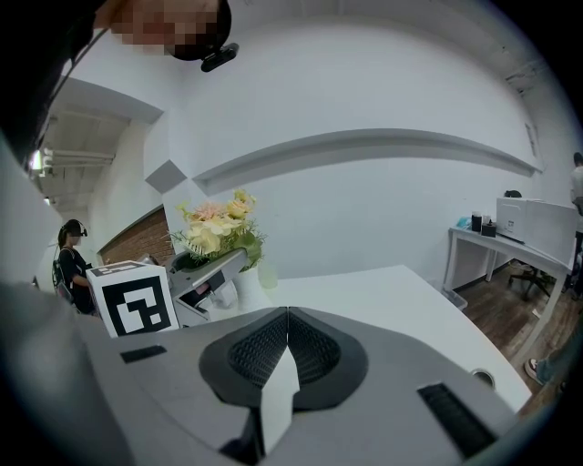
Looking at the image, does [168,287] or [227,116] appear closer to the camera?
[168,287]

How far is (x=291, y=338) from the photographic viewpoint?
97 mm

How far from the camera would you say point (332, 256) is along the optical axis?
0.993 metres

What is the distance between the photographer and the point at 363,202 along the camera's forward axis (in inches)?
34.26

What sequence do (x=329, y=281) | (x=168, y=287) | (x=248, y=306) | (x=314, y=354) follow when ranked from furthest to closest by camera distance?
(x=329, y=281)
(x=248, y=306)
(x=168, y=287)
(x=314, y=354)

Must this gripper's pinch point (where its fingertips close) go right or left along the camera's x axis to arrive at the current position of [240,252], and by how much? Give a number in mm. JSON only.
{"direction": "left", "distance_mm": 68}

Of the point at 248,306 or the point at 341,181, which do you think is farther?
the point at 341,181

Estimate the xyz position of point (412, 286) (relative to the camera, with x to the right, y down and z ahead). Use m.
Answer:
(0.414, 0.167, 0.364)

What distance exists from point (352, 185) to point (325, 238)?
16.20 inches

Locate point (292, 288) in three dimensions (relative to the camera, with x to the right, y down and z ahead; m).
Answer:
(0.010, 0.203, 0.529)

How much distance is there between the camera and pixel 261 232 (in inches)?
40.97

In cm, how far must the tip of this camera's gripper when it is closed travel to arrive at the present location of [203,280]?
9.8

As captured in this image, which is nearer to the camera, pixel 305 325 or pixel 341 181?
pixel 305 325

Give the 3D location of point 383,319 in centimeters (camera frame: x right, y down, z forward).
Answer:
(23.9, 21.2, 28.1)

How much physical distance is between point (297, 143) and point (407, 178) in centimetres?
81.8

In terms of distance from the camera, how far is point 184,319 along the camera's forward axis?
0.106 m

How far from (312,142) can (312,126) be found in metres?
0.109

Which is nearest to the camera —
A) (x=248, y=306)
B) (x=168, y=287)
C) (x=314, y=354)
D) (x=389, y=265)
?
(x=314, y=354)

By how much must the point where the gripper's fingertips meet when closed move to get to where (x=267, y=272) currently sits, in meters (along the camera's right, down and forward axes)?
(-0.085, 0.089, 0.432)

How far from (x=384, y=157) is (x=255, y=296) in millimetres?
1117

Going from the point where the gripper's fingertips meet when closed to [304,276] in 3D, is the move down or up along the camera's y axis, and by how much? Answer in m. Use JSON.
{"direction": "down", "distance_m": 0.257}

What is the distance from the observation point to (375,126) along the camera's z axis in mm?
628

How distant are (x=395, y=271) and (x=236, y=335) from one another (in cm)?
63.1

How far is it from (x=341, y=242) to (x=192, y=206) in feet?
3.771

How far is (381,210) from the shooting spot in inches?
33.88

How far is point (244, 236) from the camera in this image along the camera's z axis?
22.0 centimetres

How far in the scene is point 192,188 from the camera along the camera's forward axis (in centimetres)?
91.6
